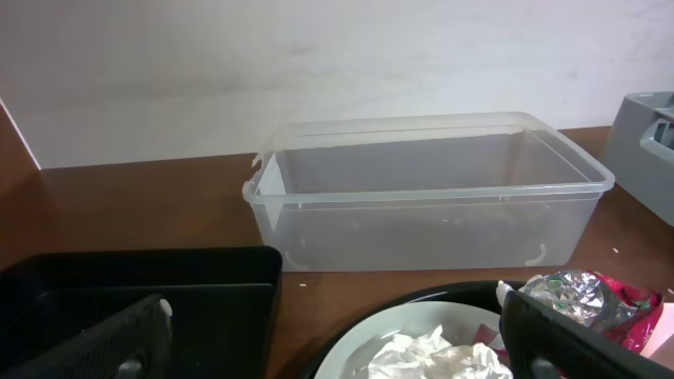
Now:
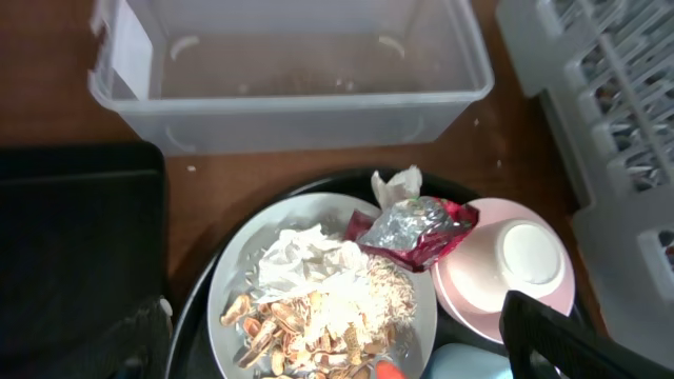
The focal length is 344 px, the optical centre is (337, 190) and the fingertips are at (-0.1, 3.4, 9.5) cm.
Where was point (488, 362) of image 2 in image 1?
out of view
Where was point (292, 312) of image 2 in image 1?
out of view
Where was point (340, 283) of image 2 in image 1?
out of view
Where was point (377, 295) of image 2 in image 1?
out of view
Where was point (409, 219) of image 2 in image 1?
[557, 292]
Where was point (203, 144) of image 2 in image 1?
[316, 264]
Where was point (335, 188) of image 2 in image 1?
[454, 299]
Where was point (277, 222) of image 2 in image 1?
[388, 335]
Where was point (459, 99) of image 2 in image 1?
[584, 190]
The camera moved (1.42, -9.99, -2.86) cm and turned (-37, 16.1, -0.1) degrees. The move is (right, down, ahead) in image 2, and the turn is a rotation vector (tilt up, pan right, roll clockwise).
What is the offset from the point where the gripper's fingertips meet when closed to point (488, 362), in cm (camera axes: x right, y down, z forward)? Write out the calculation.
In image 1: out of view, so can't triangulate
Estimated depth ~ 27.5 cm
Right of the camera ~ 12.2 cm
Down from the camera ~ 14.0 cm
From the fingertips = (right, down, depth) - fingertips = (12.2, 14.0, 27.5) - (-0.1, 3.4, 9.5) = (12.3, 10.6, 18.0) cm
Would the fingertips close on that exact spot? no
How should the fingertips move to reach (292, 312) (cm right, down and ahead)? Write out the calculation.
In image 1: out of view, so can't triangulate
Estimated depth ~ 27.4 cm
Right of the camera = (x - centre x) * depth / focal length = (292 - 337) * 27.4 / 344 = -3.6 cm
Down from the camera = (y - centre y) * depth / focal length = (312 - 190) * 27.4 / 344 = 9.7 cm
From the fingertips = (right, down, depth) - fingertips = (-3.6, 9.7, 27.4) - (-0.1, 3.4, 9.5) = (-3.5, 6.3, 17.9) cm
Would the fingertips close on that exact spot? no
